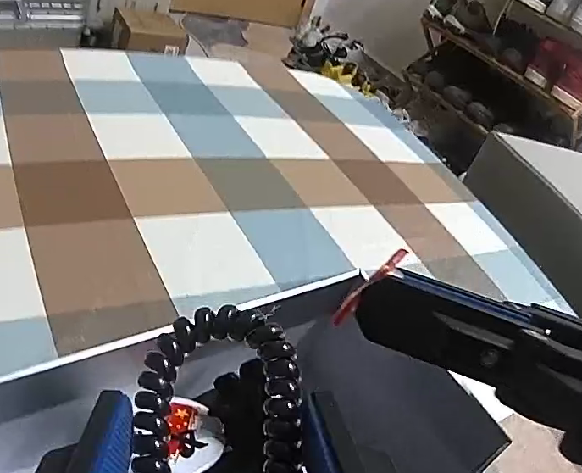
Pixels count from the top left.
Estimate how far from the lens the surface at (406, 370) is.
(A) 40.7 centimetres (B) 20.8 centimetres
Answer: (B)
Which is closer to the camera if you compare the surface at (455, 242) and the surface at (557, 266)?
(A) the surface at (557, 266) (B) the surface at (455, 242)
Answer: (B)
Give me the range from the camera to the surface at (551, 299).
(A) 20.9 centimetres (B) 41.1 centimetres
Answer: (B)
Quick one: the surface at (120, 14) or the surface at (505, 291), which is farther out from the camera?
(A) the surface at (505, 291) (B) the surface at (120, 14)
Answer: (B)
distance camera the surface at (224, 241)
(A) 15.7 centimetres (B) 30.7 centimetres
Answer: (B)
Measure how far the surface at (505, 291) and the surface at (551, 299) are from each other.
(A) 6.2 centimetres (B) 3.4 centimetres
Answer: (A)
how far away is the surface at (406, 370) from the surface at (120, 14)
(A) 291.7 centimetres (B) 146.9 centimetres
Answer: (B)
